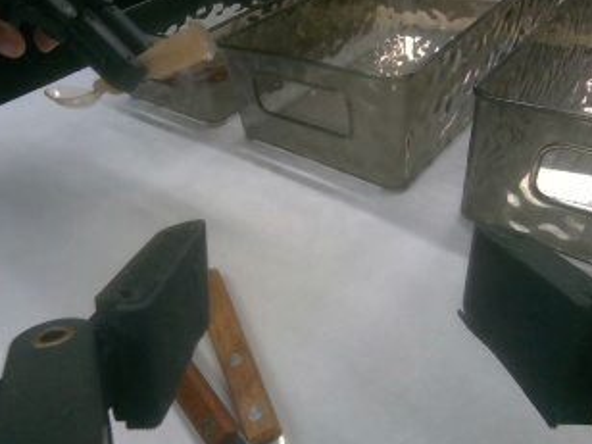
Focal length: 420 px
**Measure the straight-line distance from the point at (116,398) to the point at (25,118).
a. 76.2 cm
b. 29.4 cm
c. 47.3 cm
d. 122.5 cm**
c

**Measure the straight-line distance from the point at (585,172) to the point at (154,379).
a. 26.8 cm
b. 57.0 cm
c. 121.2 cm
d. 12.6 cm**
a

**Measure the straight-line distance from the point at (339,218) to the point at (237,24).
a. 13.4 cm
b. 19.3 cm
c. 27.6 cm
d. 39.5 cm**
b

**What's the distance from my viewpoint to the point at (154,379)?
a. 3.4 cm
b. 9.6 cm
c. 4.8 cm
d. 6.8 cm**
d

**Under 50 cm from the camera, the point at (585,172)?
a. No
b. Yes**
b

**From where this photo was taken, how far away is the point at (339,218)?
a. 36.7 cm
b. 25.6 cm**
b

